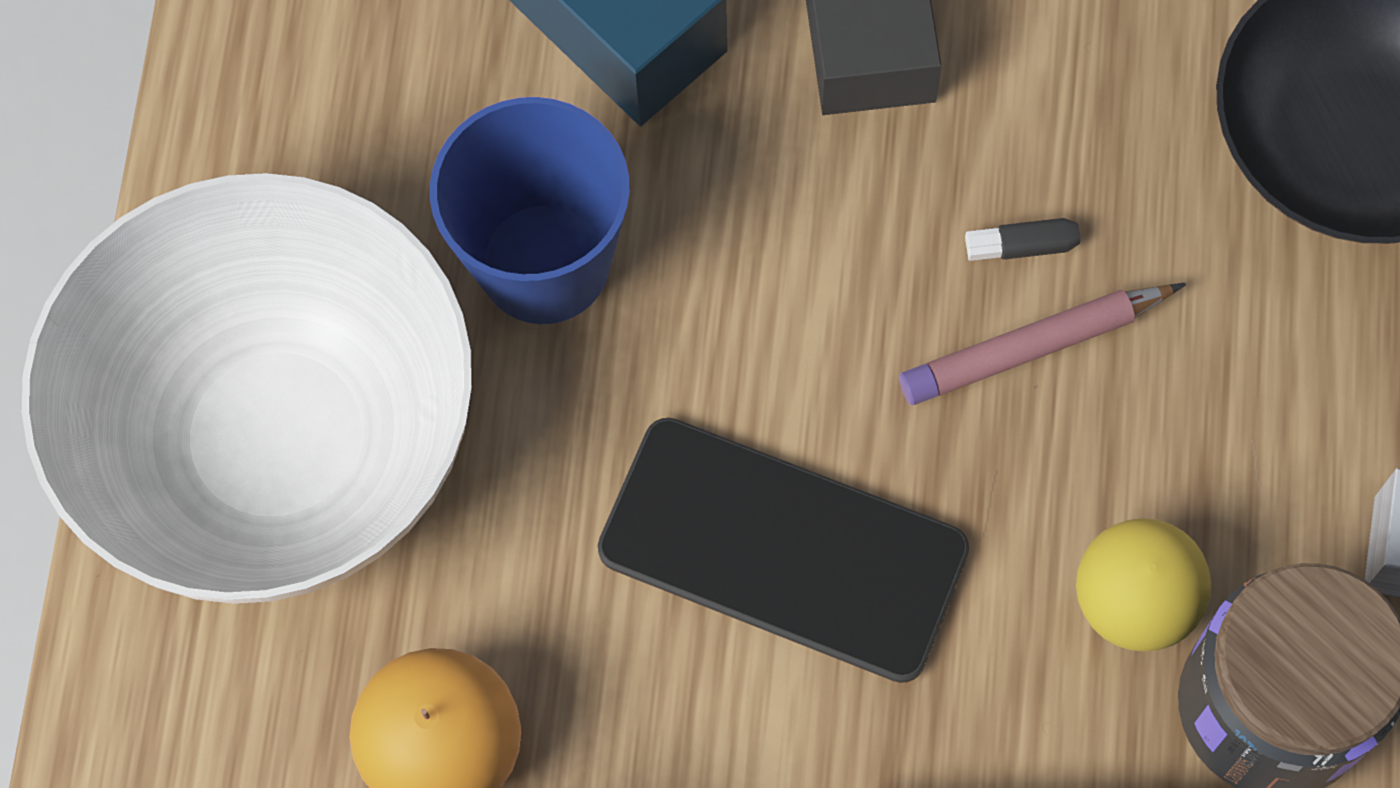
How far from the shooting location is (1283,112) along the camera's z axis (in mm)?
1242

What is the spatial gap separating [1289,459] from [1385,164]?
0.150 metres

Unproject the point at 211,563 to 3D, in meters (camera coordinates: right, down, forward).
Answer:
(-0.212, 0.073, 1.163)

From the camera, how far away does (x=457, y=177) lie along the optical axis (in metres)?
1.172

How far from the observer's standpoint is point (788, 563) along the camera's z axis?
1.172 metres

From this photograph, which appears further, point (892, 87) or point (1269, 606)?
point (892, 87)

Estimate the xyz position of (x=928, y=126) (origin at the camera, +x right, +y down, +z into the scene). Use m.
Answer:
(0.106, -0.124, 1.248)

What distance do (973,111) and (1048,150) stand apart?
3.9cm

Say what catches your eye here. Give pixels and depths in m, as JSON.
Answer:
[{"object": "jar", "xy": [1293, 679], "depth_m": 1.063}, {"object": "cup", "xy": [532, 205], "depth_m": 1.233}]

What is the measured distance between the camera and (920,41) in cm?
121.7

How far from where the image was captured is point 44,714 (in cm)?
116.5

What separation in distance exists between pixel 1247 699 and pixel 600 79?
41.7cm

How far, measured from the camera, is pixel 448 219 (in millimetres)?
1161

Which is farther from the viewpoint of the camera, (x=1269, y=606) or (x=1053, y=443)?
(x=1053, y=443)

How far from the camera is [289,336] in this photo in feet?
3.980

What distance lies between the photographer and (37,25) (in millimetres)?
2053

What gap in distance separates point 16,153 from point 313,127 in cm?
83.7

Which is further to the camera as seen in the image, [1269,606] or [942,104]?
[942,104]
